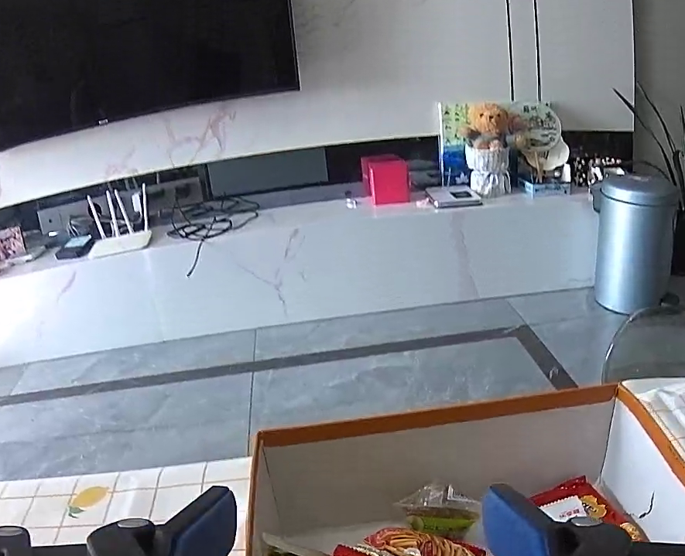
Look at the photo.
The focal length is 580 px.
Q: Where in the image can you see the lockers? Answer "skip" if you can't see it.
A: skip
Q: the depth at the spot at pixel (x=469, y=271)? Answer in cm.
A: 175 centimetres
Q: Depth of the orange-rimmed box seen at (x=434, y=419) from the viewer? Answer in cm. Answer "skip" if you can't see it.
A: 42 centimetres
Q: Give the depth of the spot at pixel (x=169, y=36) relative to the camera. Answer in cm.
A: 154 centimetres
